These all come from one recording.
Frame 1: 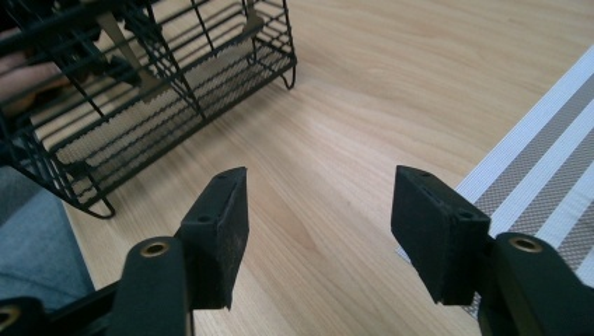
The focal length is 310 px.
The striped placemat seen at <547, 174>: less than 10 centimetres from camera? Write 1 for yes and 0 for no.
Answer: 0
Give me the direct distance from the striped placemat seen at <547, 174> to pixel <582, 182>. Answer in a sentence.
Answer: Measured in 3D, the distance from the striped placemat seen at <547, 174> to pixel <582, 182> is 1.8 centimetres.
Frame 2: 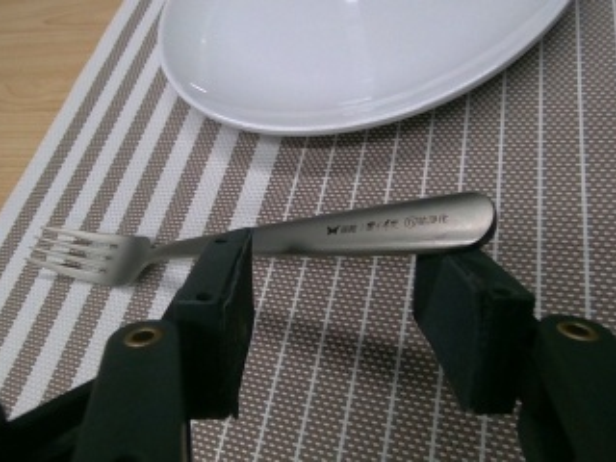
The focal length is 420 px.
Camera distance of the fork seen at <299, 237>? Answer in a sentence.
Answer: The photo places the fork seen at <299, 237> at a depth of 10.7 centimetres.
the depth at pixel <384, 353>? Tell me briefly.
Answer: Pixel <384, 353> appears at a camera distance of 13.3 centimetres.
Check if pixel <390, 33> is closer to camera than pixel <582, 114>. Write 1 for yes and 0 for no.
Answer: 0
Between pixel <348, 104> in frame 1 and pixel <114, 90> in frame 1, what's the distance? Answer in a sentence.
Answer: The straight-line distance between pixel <348, 104> in frame 1 and pixel <114, 90> in frame 1 is 25.1 centimetres.
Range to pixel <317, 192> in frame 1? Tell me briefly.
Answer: The camera depth at pixel <317, 192> in frame 1 is 21.2 centimetres.
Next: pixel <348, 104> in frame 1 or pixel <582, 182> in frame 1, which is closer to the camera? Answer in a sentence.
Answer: When pixel <348, 104> in frame 1 and pixel <582, 182> in frame 1 are compared by distance to the camera, the closer is pixel <582, 182> in frame 1.
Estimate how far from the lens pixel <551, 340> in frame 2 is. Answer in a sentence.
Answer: Relative to the camera, pixel <551, 340> in frame 2 sits at a depth of 6.5 centimetres.
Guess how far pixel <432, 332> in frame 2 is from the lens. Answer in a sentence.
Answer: The z-distance from the camera to pixel <432, 332> in frame 2 is 8.8 centimetres.
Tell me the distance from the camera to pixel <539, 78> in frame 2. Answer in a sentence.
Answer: The camera is separated from pixel <539, 78> in frame 2 by 16.4 centimetres.
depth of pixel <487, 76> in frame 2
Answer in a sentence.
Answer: The distance from the camera to pixel <487, 76> in frame 2 is 14.7 centimetres.
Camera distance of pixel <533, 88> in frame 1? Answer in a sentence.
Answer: The distance from the camera to pixel <533, 88> in frame 1 is 23.6 centimetres.
